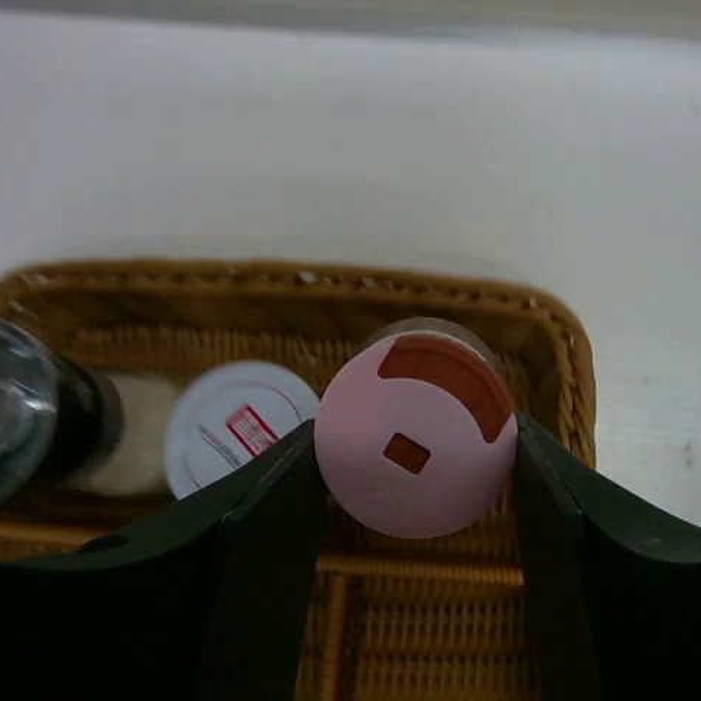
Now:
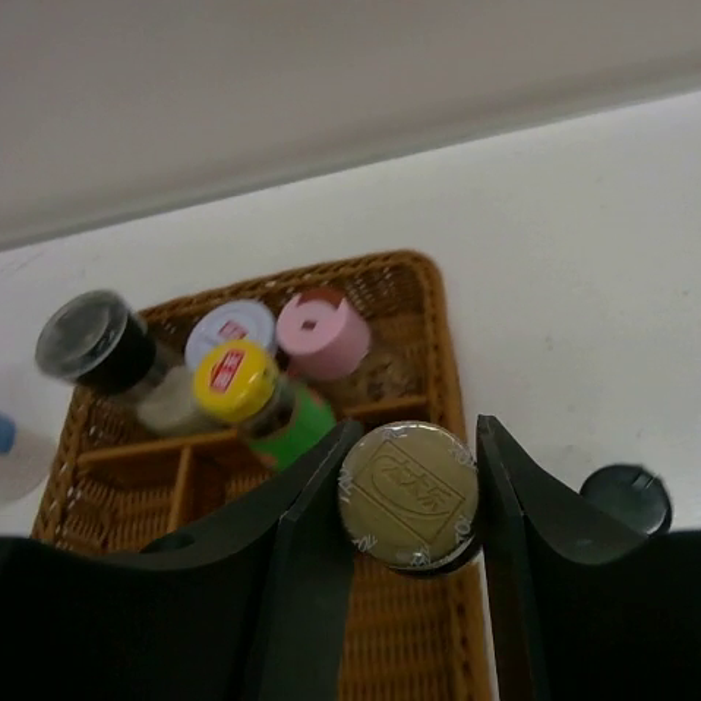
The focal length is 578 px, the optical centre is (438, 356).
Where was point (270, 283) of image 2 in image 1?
[306, 275]
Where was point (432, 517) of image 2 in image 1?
moved
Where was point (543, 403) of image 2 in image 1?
hidden
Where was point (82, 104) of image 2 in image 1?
out of view
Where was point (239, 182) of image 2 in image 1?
[241, 1]
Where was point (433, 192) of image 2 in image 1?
[559, 138]
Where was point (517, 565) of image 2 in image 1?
on the gripper
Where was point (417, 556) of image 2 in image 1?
moved
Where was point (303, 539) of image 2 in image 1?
on the gripper
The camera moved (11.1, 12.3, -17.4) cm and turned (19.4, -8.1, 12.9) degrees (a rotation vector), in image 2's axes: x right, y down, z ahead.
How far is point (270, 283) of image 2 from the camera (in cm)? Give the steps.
In image 1: (306, 275)
Lens distortion: small
Without the rotation = (306, 275) rotated by (-19.4, 8.1, -12.9) degrees = (396, 494)
Shift in y = 494 - 283 = 211 px
Pixels from centre = 494 - 356 = 138 px
Depth = (focal length · move down - pixels from centre · move ahead) / shift = (578 · 12.3 - 138 · (-17.4)) / 211 = (7109.4 - (-2401.2)) / 211 = 9510.6 / 211 = 45.1 cm
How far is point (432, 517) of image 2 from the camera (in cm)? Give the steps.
In image 1: it moved, so can't triangulate
Depth ≈ 10.6 cm
